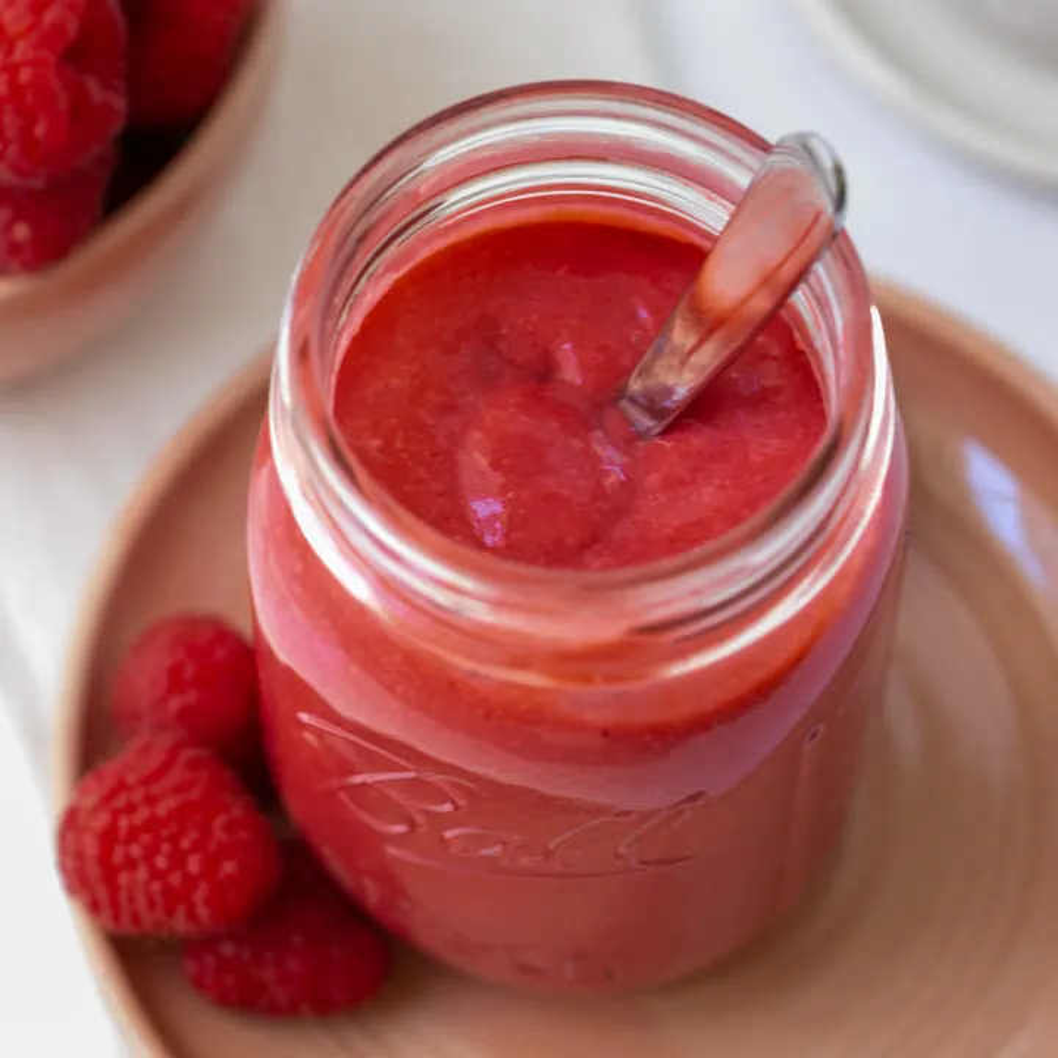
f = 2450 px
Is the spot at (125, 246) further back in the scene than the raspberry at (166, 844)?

Yes.

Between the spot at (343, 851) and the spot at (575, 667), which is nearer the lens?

The spot at (575, 667).

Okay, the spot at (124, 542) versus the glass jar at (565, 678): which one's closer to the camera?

The glass jar at (565, 678).

